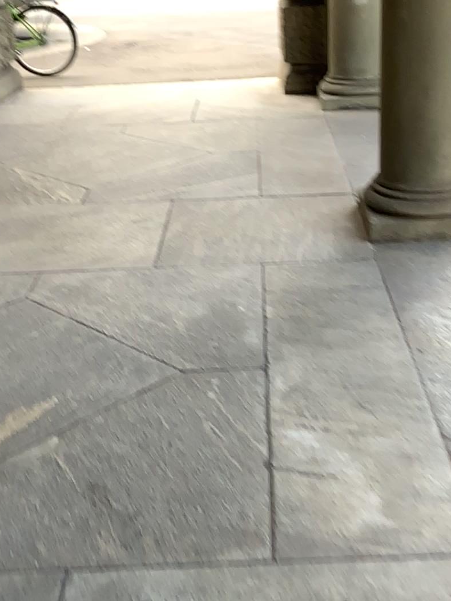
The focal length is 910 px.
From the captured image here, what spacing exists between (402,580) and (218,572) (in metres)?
0.43

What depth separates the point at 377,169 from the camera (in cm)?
431

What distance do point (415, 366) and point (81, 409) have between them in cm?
111

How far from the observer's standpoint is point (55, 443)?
2.76 m

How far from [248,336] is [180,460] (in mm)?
813

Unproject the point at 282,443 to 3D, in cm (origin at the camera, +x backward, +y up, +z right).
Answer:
(-269, -42, 17)

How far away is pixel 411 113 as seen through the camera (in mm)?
4049

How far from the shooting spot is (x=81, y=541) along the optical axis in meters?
2.33

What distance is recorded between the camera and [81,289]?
3832 mm

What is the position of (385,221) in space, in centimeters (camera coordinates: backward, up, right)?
(-416, 37, 74)

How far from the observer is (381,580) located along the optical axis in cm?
214

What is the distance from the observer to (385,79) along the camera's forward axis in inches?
162

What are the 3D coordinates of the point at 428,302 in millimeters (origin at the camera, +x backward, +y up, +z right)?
(-3543, -8, 793)

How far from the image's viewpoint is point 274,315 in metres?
3.51

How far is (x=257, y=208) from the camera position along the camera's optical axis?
466cm
